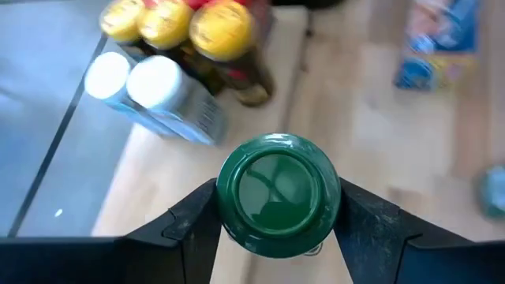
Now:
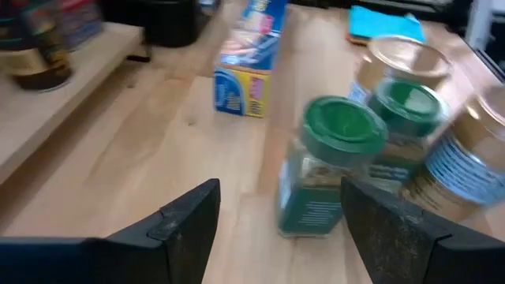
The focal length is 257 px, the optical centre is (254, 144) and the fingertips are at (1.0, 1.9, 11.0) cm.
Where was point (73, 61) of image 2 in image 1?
[272, 74]
